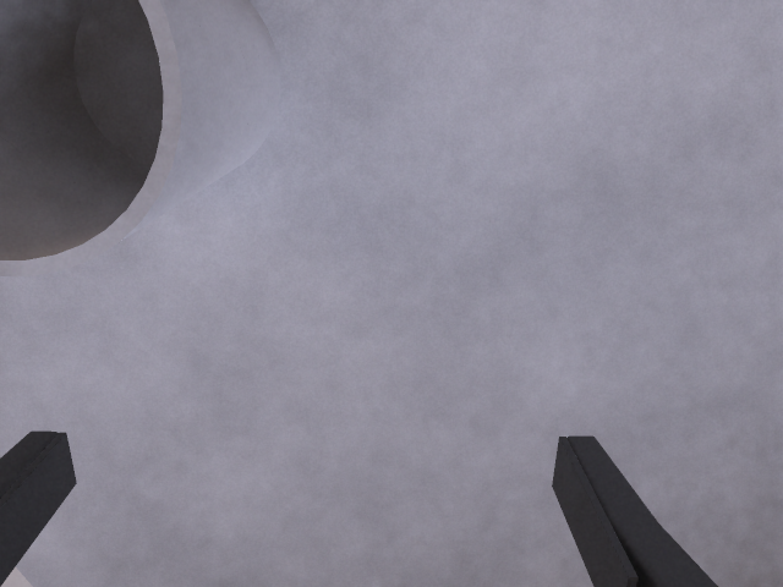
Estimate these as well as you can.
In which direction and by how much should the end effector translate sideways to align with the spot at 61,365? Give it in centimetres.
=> left 11.2 centimetres
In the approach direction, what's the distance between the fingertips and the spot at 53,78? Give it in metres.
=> about 0.102 metres
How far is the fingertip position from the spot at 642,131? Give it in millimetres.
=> about 163 millimetres
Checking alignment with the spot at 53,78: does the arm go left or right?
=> left
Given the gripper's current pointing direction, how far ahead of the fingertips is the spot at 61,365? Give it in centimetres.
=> about 11.9 centimetres
